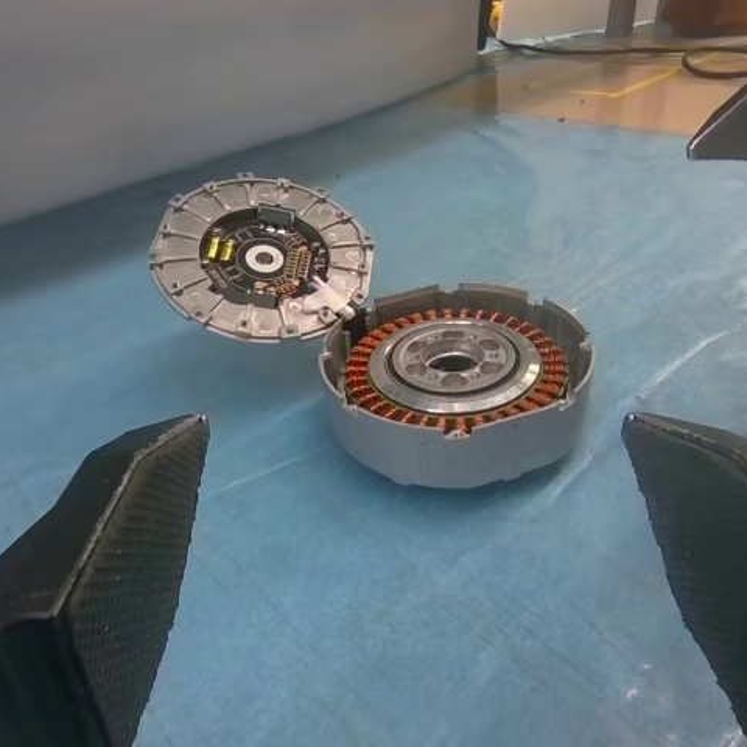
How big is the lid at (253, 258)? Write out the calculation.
Actual span: about 8.8 cm
Edge pixels: (152, 244), (370, 274)
Apparent span = sqrt((370 - 152)^2 + (274 - 244)^2) = 220 px
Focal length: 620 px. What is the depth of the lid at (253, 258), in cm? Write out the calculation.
Distance from the camera = focal length * actual span / apparent span = 620 * 8.8 / 220 = 24.8 cm
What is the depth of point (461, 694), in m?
0.147
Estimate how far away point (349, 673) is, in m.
0.154
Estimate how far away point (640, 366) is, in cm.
24.2
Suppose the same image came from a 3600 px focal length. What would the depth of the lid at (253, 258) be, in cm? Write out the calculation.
Distance from the camera = focal length * actual span / apparent span = 3600 * 8.8 / 220 = 144.0 cm
